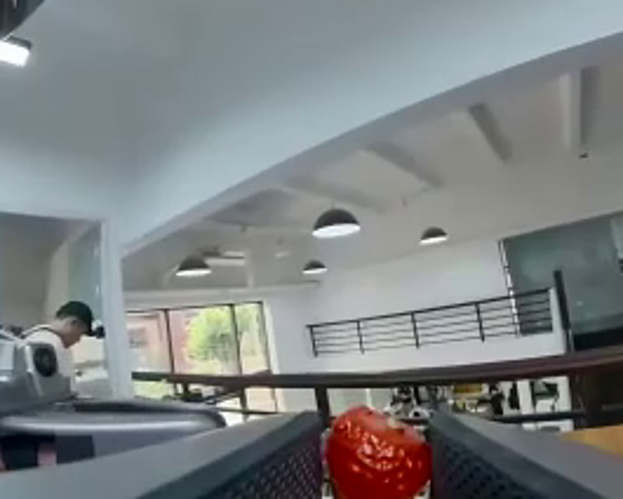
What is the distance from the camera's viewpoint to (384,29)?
1393mm

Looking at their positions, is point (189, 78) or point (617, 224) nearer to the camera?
point (189, 78)

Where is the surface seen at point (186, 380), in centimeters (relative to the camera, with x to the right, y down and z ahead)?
(-86.7, 87.9, 235.0)

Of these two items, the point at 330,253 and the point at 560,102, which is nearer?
the point at 560,102

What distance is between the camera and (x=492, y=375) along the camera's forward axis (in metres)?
1.177

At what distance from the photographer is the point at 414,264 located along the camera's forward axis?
6254 mm

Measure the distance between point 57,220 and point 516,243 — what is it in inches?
235.48

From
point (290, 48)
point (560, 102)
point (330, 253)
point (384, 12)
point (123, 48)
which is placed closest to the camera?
point (384, 12)

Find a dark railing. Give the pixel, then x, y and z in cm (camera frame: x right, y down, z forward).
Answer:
(612, 363), at (98.8, 38.8, 89.8)

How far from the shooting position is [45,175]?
2400 millimetres

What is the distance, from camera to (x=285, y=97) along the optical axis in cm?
174.5

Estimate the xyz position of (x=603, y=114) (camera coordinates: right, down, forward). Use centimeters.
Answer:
(375.7, -184.0, 356.9)

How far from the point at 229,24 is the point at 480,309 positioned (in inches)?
211.26

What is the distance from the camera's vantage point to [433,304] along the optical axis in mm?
5983

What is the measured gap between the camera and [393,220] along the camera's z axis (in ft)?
21.160

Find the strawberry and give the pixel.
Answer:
(377, 467)

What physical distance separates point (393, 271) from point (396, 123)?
530.5 cm

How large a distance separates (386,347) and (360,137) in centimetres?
564.0

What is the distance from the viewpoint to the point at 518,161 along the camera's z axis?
17.050 feet
